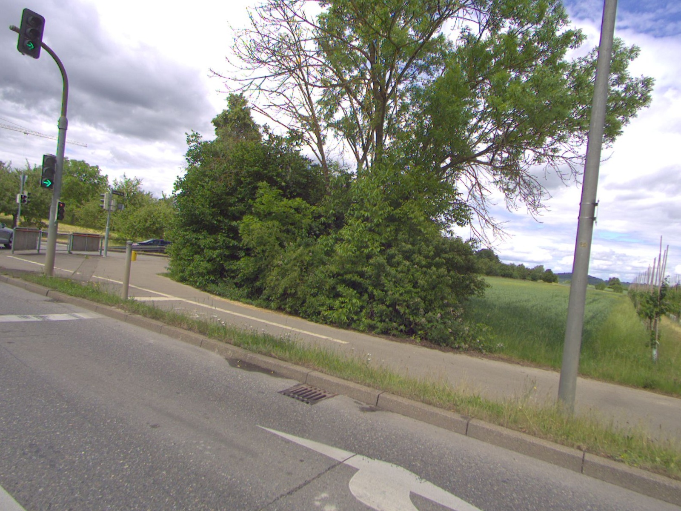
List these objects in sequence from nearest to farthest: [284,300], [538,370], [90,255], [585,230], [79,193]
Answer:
[585,230] → [538,370] → [284,300] → [90,255] → [79,193]

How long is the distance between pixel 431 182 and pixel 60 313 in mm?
9535

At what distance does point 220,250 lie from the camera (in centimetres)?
1471

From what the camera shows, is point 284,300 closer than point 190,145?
Yes

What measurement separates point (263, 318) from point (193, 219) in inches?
265

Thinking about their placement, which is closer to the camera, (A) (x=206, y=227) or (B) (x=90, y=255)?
(A) (x=206, y=227)

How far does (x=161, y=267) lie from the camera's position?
2174 cm

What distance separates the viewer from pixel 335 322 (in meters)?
11.7

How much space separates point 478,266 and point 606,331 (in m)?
6.83

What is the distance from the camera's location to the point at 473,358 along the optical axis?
9.73 meters

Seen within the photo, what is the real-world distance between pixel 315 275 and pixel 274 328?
9.04ft

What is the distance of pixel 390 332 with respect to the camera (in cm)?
1127

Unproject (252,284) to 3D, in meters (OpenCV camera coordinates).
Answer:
(-3.04, 0.97, 14.60)

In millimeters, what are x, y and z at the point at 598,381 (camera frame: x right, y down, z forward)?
(5829, 2749, 9199)

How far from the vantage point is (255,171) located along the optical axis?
14.7 metres

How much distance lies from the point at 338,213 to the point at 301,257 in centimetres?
319

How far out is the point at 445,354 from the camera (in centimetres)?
973

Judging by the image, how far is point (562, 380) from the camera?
879 centimetres

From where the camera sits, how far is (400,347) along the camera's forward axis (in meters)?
9.73

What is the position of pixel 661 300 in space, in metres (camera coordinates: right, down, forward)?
(9.27, 1.25, 11.73)

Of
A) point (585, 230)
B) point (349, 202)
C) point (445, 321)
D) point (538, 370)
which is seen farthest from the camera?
point (349, 202)

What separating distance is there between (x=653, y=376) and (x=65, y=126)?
15654 mm

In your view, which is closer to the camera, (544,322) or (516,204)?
(516,204)
